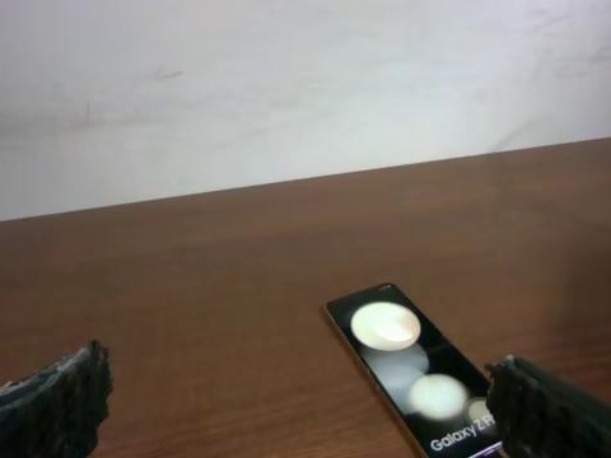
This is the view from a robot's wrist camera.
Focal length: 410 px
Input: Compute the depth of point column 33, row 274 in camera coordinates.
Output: The distance between the lens and point column 33, row 274 is 456mm.
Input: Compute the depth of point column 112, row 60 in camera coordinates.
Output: The distance between the lens and point column 112, row 60 is 511mm.
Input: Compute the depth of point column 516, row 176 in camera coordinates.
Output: The distance between the lens and point column 516, row 176 is 594mm.
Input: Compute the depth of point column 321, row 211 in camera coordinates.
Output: The distance between the lens and point column 321, row 211 is 536mm.
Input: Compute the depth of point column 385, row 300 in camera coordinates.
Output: The distance between the lens and point column 385, row 300 is 365mm.
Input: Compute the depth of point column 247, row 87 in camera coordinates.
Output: The distance between the lens and point column 247, row 87 is 556mm.
